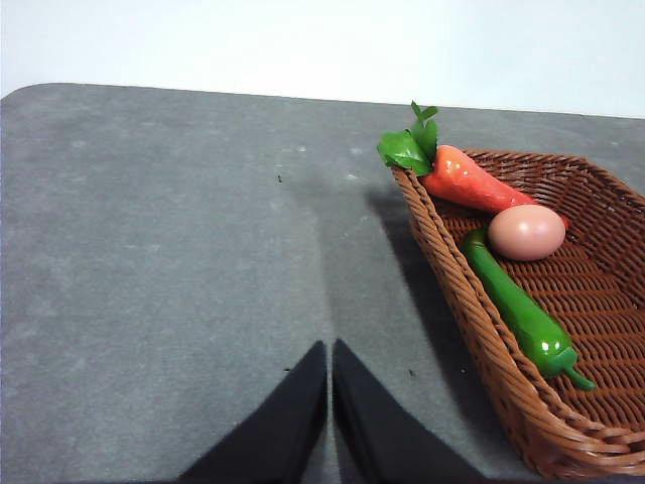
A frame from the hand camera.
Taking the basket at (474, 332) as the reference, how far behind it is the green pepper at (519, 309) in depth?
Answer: 0.039 m farther.
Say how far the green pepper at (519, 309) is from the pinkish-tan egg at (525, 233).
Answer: About 0.096 m, straight-line.
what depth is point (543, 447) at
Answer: Around 0.195 m.
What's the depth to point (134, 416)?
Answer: The depth is 0.238 m.
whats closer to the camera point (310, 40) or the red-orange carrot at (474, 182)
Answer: The red-orange carrot at (474, 182).
